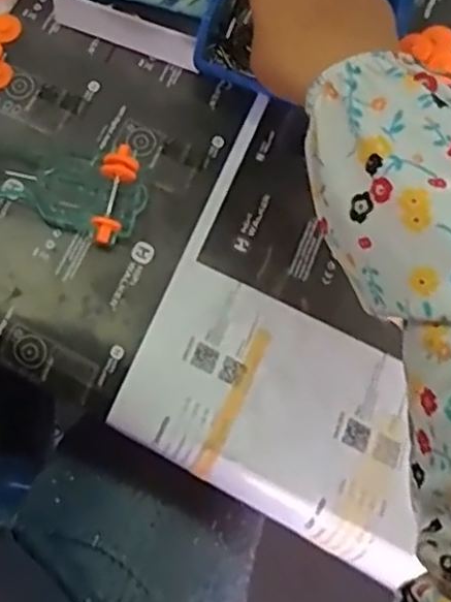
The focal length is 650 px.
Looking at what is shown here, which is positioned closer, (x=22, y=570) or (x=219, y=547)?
(x=22, y=570)

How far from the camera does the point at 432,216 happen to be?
26.8cm

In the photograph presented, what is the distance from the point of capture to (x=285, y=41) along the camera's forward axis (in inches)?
13.87

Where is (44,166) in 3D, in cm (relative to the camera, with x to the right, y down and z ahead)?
(-11.4, -8.4, 39.8)

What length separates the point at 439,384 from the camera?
0.899ft

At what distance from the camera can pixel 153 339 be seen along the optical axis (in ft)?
1.292

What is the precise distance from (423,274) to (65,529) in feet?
1.201

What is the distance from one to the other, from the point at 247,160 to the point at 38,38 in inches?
6.56

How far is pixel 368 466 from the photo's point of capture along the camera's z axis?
401mm

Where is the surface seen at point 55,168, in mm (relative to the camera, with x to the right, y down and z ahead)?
(-108, -83, 399)

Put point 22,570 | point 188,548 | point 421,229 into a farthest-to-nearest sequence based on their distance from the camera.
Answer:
point 188,548, point 22,570, point 421,229

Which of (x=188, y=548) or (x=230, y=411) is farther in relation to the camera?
(x=188, y=548)

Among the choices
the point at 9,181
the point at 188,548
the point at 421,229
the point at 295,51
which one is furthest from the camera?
the point at 188,548

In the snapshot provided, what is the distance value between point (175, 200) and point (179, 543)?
0.840 feet

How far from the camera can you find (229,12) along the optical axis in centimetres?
41.7

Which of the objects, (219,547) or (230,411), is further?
(219,547)

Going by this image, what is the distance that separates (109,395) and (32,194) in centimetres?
12.8

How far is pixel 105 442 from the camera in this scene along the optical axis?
0.571 metres

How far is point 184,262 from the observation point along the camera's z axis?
0.405 metres

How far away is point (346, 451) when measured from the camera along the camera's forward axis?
401 millimetres

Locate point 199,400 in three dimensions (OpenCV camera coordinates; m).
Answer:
(-0.017, 0.052, 0.392)

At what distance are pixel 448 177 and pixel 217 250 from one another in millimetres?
164

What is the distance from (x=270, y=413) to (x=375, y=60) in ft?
0.659
